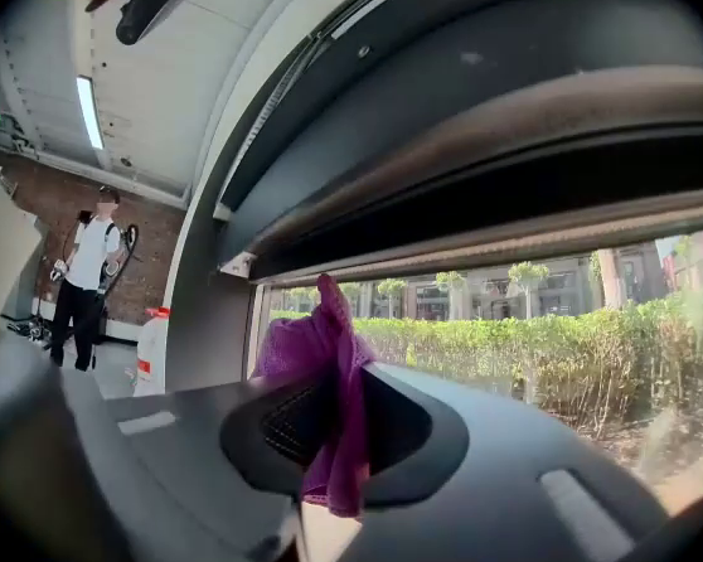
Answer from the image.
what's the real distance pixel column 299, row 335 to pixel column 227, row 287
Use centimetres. approx 20.1 cm
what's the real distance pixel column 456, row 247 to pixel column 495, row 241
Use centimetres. approx 1.9 cm
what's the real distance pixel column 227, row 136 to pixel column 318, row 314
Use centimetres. approx 34.2 cm
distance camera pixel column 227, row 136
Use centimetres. Close to 23.5 cm.
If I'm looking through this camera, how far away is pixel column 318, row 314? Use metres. It's 0.109 m away.
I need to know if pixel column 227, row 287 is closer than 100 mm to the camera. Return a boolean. false
